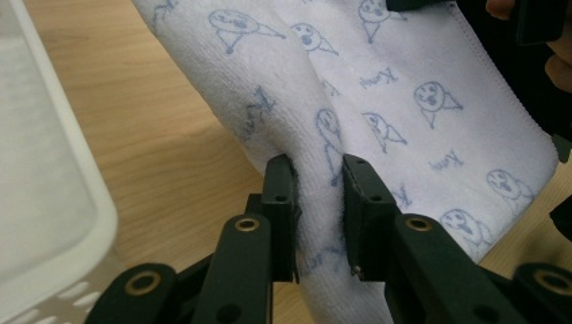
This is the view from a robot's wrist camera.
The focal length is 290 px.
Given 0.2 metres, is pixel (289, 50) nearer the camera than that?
yes
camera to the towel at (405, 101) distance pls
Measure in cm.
Close to 16.7 centimetres.
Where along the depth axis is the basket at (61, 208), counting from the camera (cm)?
It's 17.0 centimetres away.
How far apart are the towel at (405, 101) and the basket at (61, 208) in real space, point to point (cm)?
Approximately 20.9 centimetres.
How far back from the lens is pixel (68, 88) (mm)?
Around 232 millimetres.
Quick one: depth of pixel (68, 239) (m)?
Its depth is about 0.160 metres.
